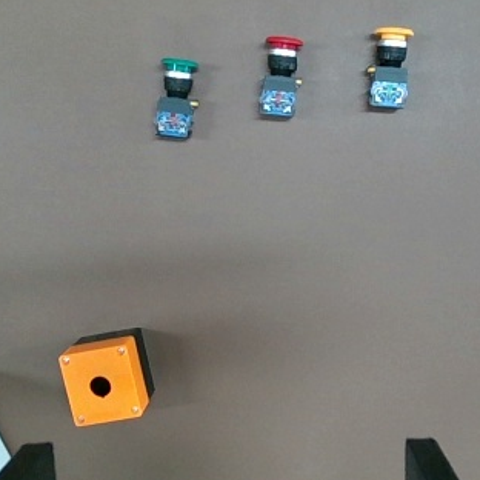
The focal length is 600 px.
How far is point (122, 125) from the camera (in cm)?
62.9
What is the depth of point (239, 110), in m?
0.624
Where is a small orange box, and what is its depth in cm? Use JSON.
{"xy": [106, 374], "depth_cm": 60.3}
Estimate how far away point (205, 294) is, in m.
0.653
